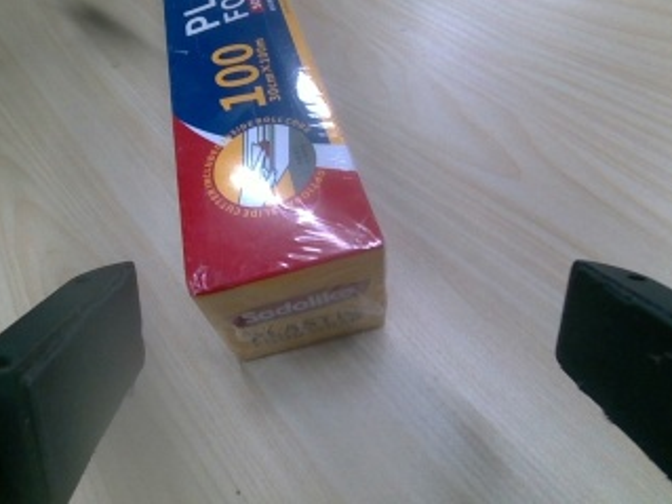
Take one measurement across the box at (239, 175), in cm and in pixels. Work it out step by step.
Real span ~ 5.0 cm
Edge pixels: (178, 180), (352, 166)
Apparent span = sqrt((352 - 178)**2 + (180 - 166)**2) = 175 px
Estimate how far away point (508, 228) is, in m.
0.173
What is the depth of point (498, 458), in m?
0.133
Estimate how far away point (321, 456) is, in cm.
13.8
